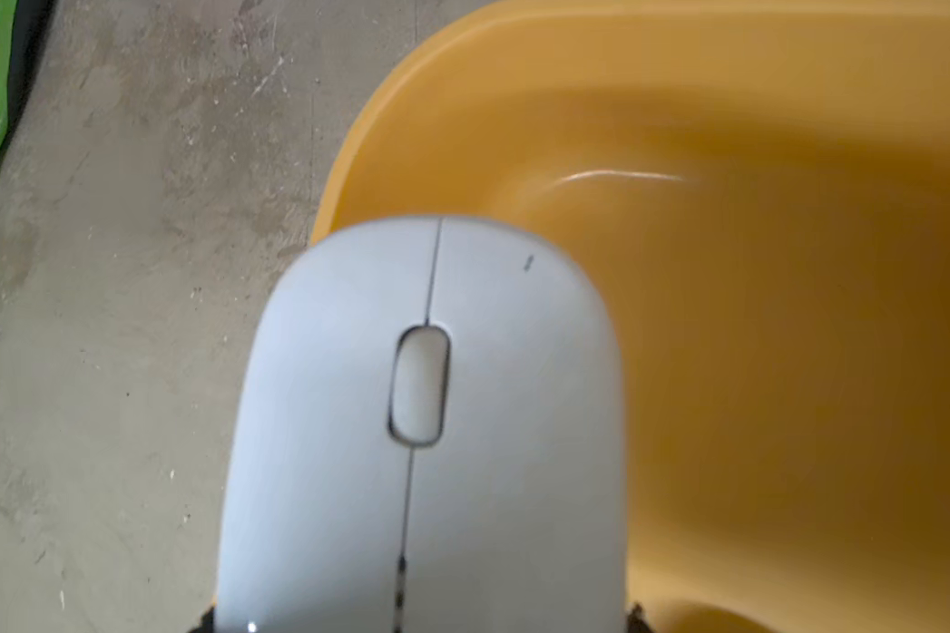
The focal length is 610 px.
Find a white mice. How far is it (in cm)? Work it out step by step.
Position in the image: (424, 518)
Edges: (221, 536), (624, 536)
Span in the image = 624 - 221 = 403 px
Actual span ≈ 5.6 cm
Depth = focal length × actual span / span in the image = 610 × 5.6 / 403 = 8.5 cm
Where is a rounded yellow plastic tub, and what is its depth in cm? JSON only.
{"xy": [914, 208], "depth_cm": 13.8}
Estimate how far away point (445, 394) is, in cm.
8.5
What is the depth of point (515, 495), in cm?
8.0
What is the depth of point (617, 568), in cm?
8.0
